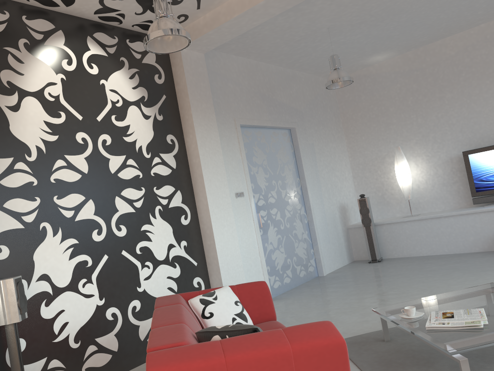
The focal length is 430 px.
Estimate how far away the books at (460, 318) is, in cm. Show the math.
Edge pixels: (427, 320), (486, 317)
Actual span ≈ 40.4 cm
Span in the image = √((486 - 427)² + (320 - 317)²) = 59 px
Distance = focal length × actual span / span in the image = 430 × 40.4 / 59 = 294.4 cm
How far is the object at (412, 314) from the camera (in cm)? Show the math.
Edge pixels: (401, 310), (424, 314)
Actual span ≈ 17.0 cm
Span in the image = √((424 - 401)² + (314 - 310)²) = 23 px
Distance = focal length × actual span / span in the image = 430 × 17.0 / 23 = 317.8 cm
